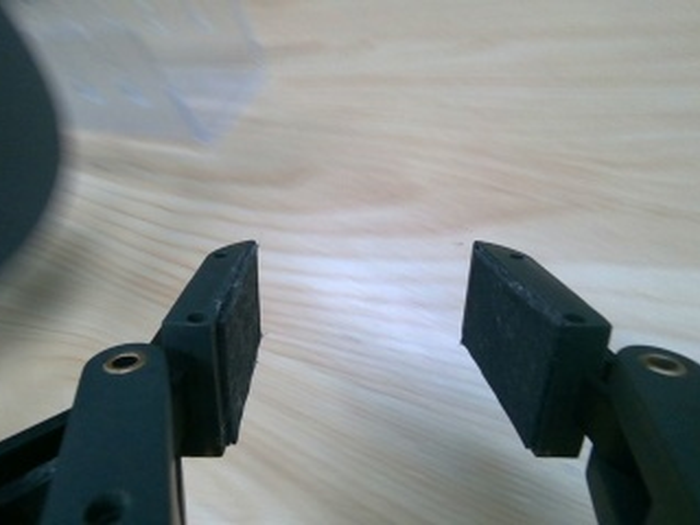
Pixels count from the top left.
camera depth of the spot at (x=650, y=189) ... 166 mm
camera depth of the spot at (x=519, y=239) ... 169 mm
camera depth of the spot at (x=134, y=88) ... 231 mm
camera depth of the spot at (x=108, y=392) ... 61 mm
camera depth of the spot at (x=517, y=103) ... 206 mm
